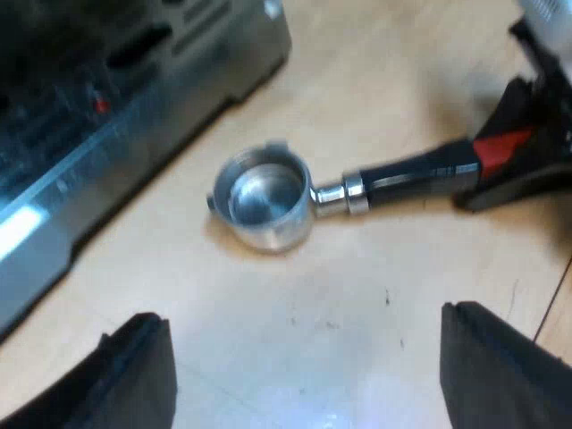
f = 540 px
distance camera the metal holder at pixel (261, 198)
approximately 33.8 cm

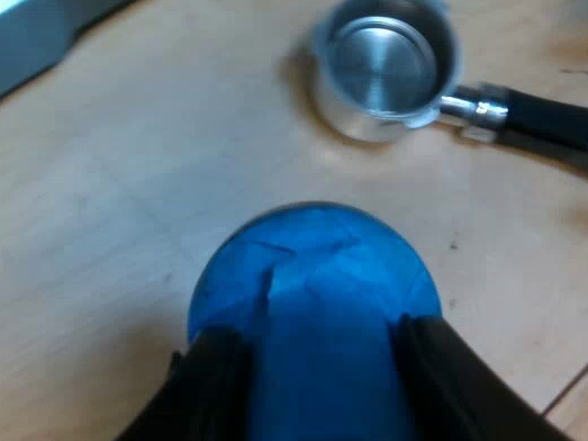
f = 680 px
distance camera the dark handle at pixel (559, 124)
approximately 31.0 cm

